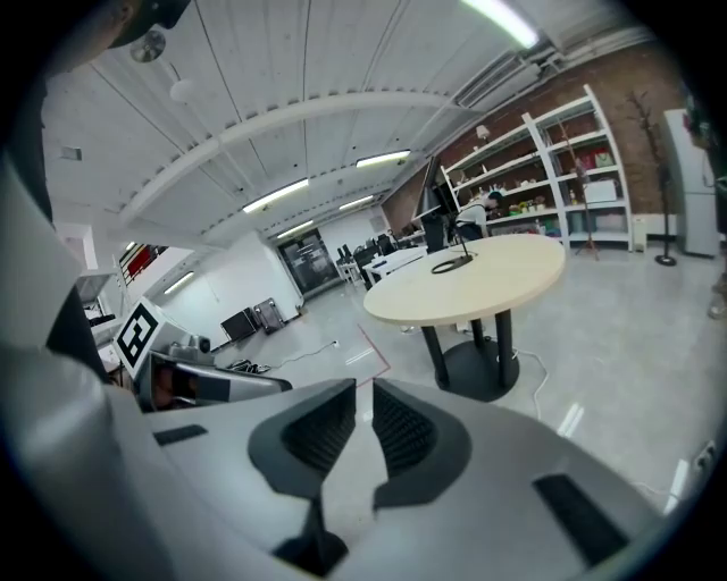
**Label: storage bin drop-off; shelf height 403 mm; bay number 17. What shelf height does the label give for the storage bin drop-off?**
403 mm

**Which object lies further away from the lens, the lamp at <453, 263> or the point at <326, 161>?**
point at <326, 161>

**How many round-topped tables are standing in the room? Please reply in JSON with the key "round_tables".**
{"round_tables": 1}

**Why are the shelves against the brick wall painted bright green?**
They aren't green; they're white.

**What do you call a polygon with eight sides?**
A polygon with eight sides is called an octagon.

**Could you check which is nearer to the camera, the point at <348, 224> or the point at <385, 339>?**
point at <385, 339>

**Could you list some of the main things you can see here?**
Gripper jaws, round table, shelves, ceiling lights, coat stand, black-and-white marker

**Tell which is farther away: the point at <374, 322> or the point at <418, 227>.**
point at <418, 227>

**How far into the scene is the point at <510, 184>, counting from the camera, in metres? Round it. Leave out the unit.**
2.1

